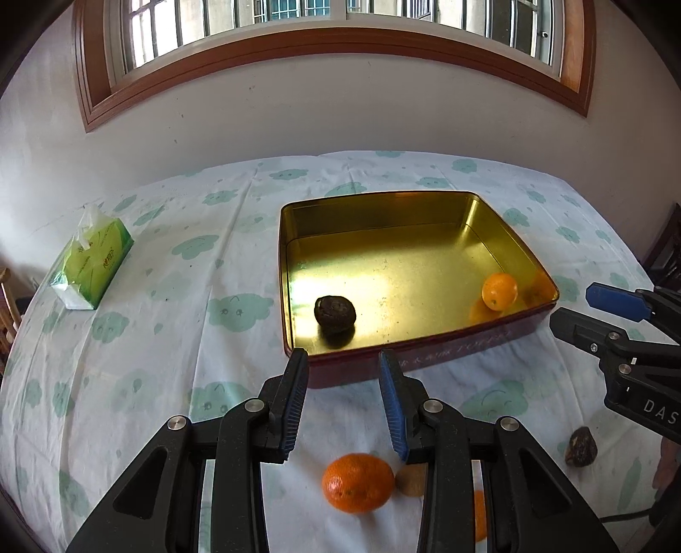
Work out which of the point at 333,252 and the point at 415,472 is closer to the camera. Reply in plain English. Looking at the point at 333,252 and the point at 415,472, the camera sits closer to the point at 415,472.
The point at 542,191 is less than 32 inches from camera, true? Yes.
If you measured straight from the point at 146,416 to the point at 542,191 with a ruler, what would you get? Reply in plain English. The estimated distance from the point at 542,191 to the point at 146,416 is 28.7 inches.
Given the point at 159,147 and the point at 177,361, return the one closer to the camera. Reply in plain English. Measured from the camera, the closer of the point at 159,147 and the point at 177,361 is the point at 177,361.
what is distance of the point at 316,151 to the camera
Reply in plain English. The z-distance from the camera to the point at 316,151 is 22.6 inches.
